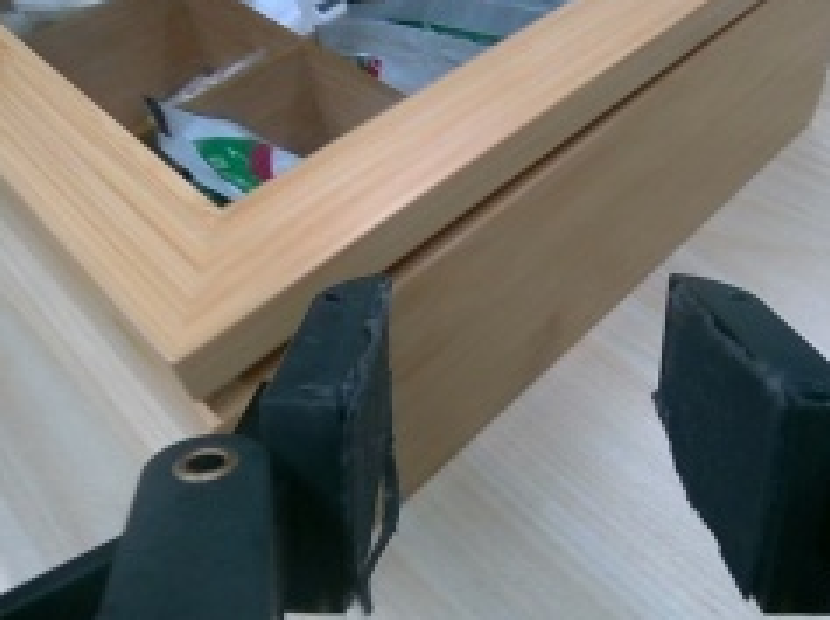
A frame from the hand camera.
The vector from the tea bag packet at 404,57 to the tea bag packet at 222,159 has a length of 0.055 m.
